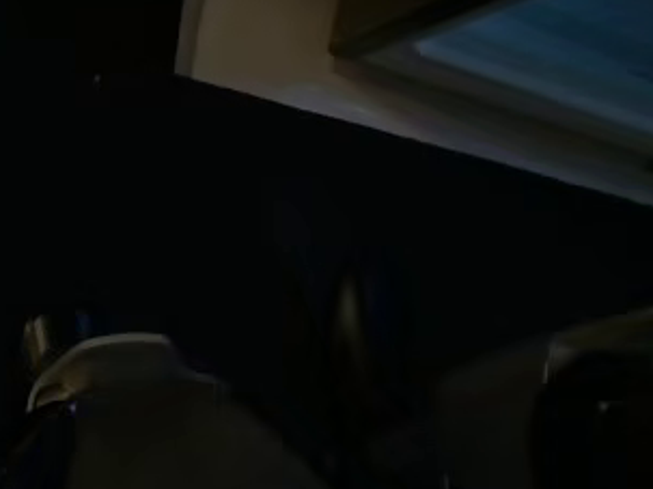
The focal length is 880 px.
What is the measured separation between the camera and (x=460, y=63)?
66.4 centimetres

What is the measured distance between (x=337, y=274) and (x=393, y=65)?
0.166 m

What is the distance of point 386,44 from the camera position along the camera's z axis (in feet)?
2.074

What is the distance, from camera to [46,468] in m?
0.092

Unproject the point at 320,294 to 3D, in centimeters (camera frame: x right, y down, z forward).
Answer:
(-0.5, 3.9, 68.7)

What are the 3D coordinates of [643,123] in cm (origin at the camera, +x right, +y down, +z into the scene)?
(25.7, -9.6, 73.8)

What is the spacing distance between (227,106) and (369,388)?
24.1cm

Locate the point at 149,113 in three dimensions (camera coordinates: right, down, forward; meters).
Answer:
(-0.125, -0.092, 0.631)

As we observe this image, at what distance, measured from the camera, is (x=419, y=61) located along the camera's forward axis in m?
0.680

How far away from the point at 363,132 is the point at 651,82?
0.738 ft

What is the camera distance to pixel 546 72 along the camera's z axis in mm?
677

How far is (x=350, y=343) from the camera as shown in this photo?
0.686 m

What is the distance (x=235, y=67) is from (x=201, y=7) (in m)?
0.048

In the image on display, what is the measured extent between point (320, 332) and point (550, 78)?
25.9 cm

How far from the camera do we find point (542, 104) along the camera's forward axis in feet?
2.381

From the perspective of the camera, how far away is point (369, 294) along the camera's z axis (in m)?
0.705

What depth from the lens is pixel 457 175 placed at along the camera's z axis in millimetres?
743
